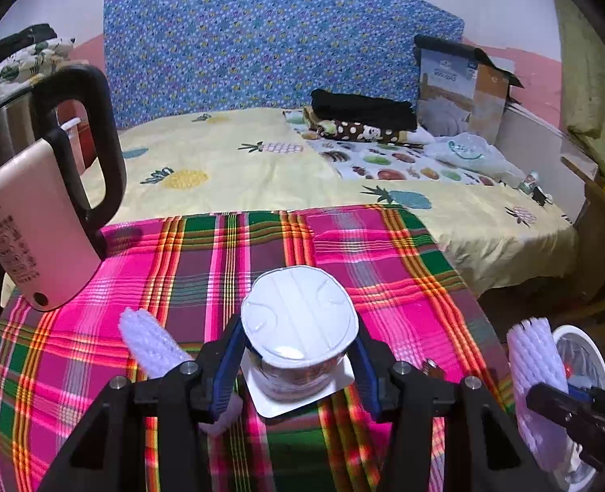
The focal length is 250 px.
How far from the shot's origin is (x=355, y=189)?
54.1 centimetres

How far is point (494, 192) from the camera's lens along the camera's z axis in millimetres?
678

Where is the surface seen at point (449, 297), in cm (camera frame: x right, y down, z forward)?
(15.0, 5.1, 21.9)

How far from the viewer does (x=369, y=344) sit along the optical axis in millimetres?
90

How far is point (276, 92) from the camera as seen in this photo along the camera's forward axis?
40.42 inches

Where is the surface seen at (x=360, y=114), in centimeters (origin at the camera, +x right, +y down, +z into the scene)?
(22.2, -49.6, 83.6)

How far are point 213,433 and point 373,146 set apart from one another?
915 mm

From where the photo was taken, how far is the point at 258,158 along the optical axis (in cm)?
63.6

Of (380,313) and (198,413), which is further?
(380,313)

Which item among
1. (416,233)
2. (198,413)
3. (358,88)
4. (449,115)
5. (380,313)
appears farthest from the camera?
(358,88)

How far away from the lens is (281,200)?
47.4cm

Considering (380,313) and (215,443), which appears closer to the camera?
(215,443)

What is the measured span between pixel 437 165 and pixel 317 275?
0.879 meters

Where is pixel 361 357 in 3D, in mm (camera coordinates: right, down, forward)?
(22, 42, 86)

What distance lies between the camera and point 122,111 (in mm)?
868

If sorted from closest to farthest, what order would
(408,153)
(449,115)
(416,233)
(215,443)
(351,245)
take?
1. (215,443)
2. (351,245)
3. (416,233)
4. (408,153)
5. (449,115)

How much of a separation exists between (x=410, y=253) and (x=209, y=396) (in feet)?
0.837

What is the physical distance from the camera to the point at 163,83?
0.857 m

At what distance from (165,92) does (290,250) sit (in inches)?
45.86

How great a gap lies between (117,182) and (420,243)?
33.6 cm

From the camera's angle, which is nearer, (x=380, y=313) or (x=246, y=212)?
(x=380, y=313)

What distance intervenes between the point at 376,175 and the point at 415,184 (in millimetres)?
110

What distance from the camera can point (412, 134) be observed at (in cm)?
86.9
